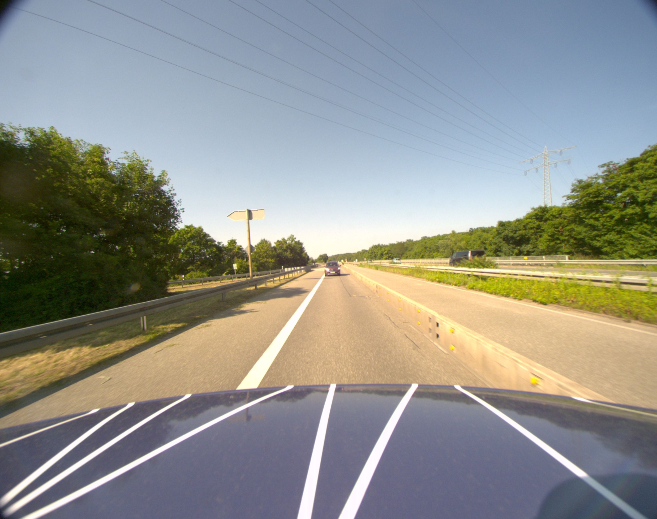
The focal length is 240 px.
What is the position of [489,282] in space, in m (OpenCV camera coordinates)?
(7.26, 1.04, 10.68)

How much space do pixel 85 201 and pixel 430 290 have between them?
1756cm

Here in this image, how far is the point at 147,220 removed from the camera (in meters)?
15.9

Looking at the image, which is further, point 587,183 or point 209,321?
point 587,183

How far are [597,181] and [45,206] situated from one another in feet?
124

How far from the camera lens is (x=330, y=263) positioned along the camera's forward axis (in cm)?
2594

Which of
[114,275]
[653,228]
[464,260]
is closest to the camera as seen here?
[114,275]

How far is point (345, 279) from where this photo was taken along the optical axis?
20630mm

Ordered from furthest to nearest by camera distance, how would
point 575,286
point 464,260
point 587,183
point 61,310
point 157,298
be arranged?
point 587,183 > point 464,260 > point 157,298 > point 61,310 > point 575,286

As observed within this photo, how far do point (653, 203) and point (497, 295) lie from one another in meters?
20.0

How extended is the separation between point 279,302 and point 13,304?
26.3ft

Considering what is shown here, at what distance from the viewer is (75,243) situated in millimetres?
8855

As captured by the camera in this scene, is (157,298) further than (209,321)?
Yes

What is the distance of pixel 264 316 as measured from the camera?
298 inches

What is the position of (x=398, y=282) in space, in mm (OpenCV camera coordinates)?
(4962, 1611, 16999)

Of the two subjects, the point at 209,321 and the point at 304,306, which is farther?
the point at 304,306

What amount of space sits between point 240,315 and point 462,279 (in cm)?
1125

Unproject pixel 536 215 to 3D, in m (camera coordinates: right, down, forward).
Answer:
(28.50, -6.04, 32.58)

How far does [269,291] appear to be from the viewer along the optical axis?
45.6 ft

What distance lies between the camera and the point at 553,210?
29.5m

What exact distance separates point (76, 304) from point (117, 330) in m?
5.67

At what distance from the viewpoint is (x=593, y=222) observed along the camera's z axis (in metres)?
22.1

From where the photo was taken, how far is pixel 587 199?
71.1 ft
